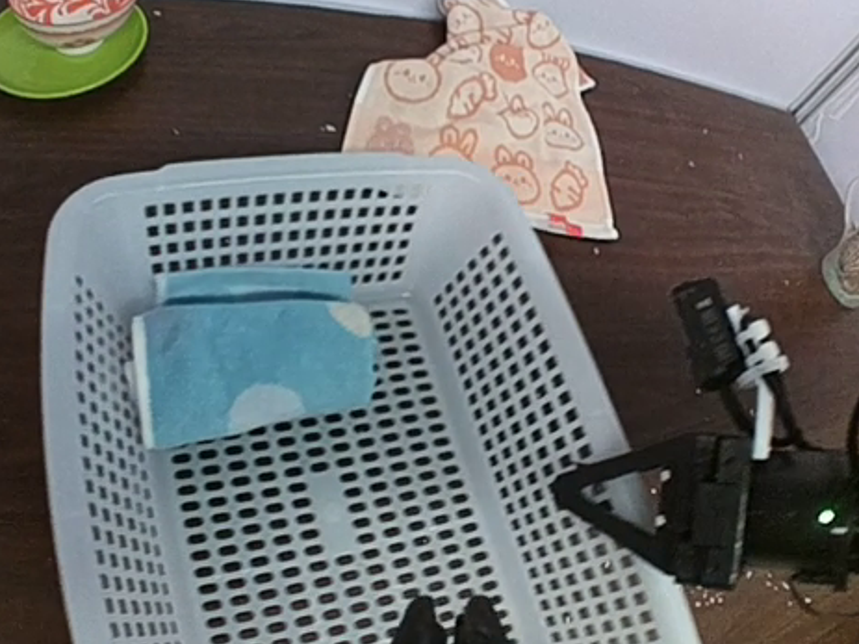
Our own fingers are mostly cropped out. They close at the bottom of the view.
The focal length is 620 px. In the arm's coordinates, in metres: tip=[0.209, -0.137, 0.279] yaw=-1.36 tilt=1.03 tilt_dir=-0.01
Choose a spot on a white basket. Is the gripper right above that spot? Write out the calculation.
White basket: at (240, 572)
Going straight down, the gripper lands at: (286, 634)
Error right in the picture ≈ -0.028 m
Error up in the picture ≈ 0.032 m
Picture right, in the arm's axes = (cos(yaw), sin(yaw)) = (cos(-1.36), sin(-1.36)) = (0.209, -0.978)
Picture up, in the arm's axes = (-sin(yaw), cos(yaw)) = (0.978, 0.209)
Move = error right × picture right + error up × picture up = -0.028 × (0.209, -0.978) + 0.032 × (0.978, 0.209) = (0.025, 0.034) m
Goal = tip + move = (0.209, -0.137) + (0.025, 0.034) = (0.234, -0.103) m
Length of the move = √(0.025² + 0.034²) = 0.042 m
Lined up (within 0.02 m)? 0.042 ≥ 0.02, so no
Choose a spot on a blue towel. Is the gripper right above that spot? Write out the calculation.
Blue towel: at (229, 368)
Going straight down, the gripper lands at: (286, 634)
Error right in the picture ≈ -0.048 m
Error up in the picture ≈ 0.129 m
Picture right, in the arm's axes = (cos(yaw), sin(yaw)) = (cos(-1.36), sin(-1.36)) = (0.209, -0.978)
Picture up, in the arm's axes = (-sin(yaw), cos(yaw)) = (0.978, 0.209)
Move = error right × picture right + error up × picture up = -0.048 × (0.209, -0.978) + 0.129 × (0.978, 0.209) = (0.116, 0.074) m
Goal = tip + move = (0.209, -0.137) + (0.116, 0.074) = (0.325, -0.063) m
Length of the move = √(0.116² + 0.074²) = 0.138 m
Lined up (within 0.02 m)? 0.138 ≥ 0.02, so no
